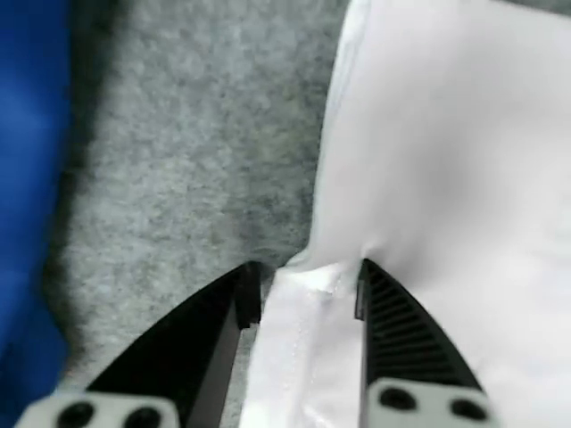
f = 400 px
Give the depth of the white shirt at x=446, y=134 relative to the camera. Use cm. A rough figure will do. 9 centimetres.
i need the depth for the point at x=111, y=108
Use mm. 84 millimetres.
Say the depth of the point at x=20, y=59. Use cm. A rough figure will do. 7 centimetres.
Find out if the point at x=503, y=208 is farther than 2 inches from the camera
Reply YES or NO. YES.
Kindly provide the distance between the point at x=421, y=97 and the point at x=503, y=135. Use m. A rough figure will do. 0.02 metres.
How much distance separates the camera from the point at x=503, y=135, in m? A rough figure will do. 0.09 metres.
